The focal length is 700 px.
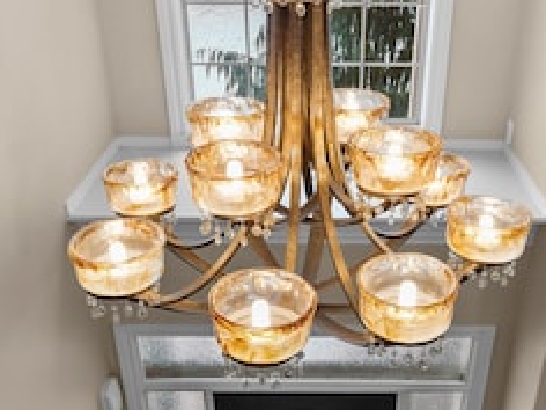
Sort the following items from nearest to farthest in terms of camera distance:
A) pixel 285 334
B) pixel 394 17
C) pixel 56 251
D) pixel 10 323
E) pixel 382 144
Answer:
pixel 285 334 < pixel 382 144 < pixel 10 323 < pixel 56 251 < pixel 394 17

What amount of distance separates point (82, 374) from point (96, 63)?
1.37 m

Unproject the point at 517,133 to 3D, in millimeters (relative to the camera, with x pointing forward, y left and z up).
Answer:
(3273, -1166, 338)

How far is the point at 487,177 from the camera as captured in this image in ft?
10.5

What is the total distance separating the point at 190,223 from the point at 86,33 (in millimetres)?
927

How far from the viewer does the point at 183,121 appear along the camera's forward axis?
11.6ft

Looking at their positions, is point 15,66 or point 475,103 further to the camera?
point 475,103

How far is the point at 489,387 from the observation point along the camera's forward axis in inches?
139

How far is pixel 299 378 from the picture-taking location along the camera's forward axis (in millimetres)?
3735

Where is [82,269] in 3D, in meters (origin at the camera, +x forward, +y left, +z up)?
(1.59, 0.42, -0.15)

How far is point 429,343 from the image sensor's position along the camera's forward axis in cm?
147

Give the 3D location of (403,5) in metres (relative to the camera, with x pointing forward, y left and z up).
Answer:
(3.33, -0.63, 0.94)

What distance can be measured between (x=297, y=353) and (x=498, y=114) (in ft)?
7.71

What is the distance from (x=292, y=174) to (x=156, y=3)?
190 centimetres

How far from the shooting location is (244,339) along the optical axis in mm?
1380

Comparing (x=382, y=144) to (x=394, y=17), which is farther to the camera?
(x=394, y=17)

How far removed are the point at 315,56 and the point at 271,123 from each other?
0.20 meters

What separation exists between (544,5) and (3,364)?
8.03ft

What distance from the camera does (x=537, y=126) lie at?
2.97 m

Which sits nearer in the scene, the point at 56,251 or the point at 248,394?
the point at 56,251

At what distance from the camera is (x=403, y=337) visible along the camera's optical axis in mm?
1420

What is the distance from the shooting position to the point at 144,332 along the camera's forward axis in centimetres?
346

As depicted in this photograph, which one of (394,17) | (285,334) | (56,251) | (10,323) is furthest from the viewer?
(394,17)
